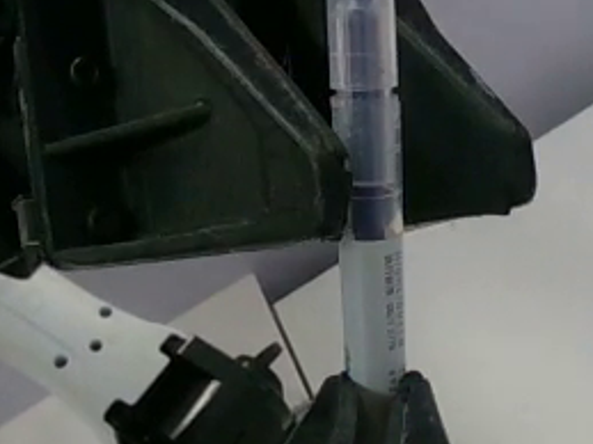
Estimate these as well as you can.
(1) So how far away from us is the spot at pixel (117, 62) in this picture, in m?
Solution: It's about 0.188 m away.
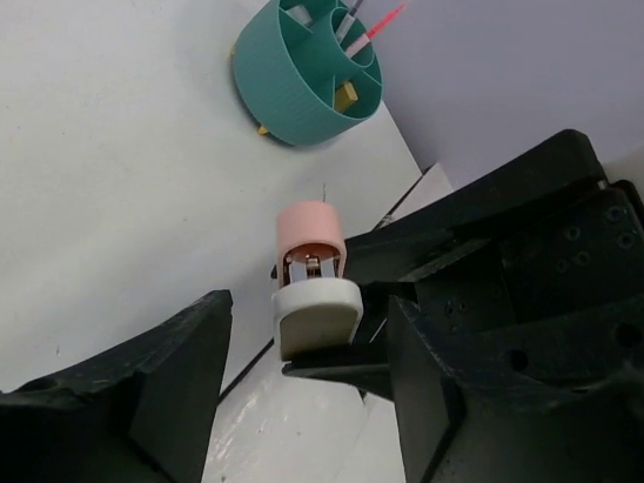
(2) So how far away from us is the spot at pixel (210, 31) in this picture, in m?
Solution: It's about 0.482 m away.
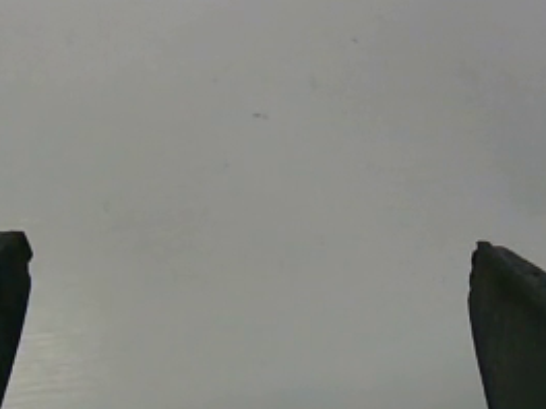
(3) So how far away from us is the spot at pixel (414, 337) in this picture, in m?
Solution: It's about 0.421 m away.
